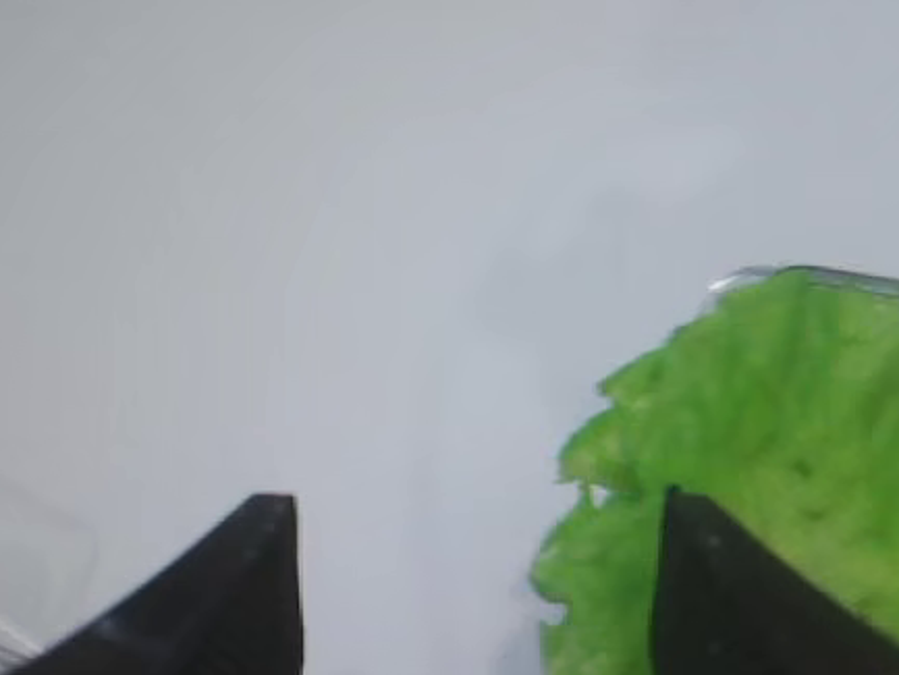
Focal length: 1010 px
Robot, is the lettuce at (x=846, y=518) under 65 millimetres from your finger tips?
No

